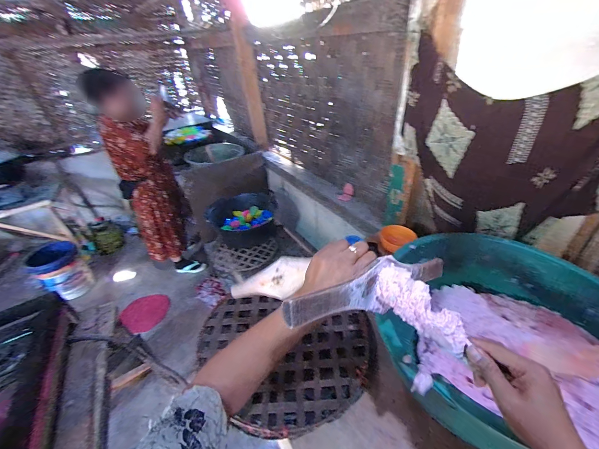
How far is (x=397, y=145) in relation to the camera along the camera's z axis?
3.106 ft

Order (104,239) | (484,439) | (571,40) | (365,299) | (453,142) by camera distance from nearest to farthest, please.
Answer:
(365,299) < (484,439) < (571,40) < (453,142) < (104,239)

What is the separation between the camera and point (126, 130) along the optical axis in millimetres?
1590

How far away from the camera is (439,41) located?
28.37 inches

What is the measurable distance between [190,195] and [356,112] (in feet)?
4.36

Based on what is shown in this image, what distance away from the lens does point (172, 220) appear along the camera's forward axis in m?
2.04

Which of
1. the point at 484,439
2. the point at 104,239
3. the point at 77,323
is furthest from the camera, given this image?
the point at 104,239

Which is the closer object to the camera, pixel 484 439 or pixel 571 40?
pixel 484 439

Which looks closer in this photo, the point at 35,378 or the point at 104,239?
the point at 35,378

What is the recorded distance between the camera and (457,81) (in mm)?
670

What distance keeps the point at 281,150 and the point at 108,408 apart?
175.8 cm

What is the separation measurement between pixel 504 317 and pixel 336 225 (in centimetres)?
94.2

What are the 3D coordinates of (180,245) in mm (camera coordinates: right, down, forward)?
(-964, 169, 2177)

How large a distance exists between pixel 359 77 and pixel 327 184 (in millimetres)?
601

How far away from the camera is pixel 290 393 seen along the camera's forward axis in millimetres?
530

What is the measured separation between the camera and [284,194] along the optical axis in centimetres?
186.3

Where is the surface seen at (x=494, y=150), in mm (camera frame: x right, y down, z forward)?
(467, -179, 645)

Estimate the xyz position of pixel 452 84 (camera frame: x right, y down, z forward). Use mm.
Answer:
(386, -354, 680)

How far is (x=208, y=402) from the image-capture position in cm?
33.9

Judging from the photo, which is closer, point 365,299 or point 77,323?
point 365,299

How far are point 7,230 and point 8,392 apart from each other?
72.16 inches

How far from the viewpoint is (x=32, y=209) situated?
2.01m

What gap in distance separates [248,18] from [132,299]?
2082 mm
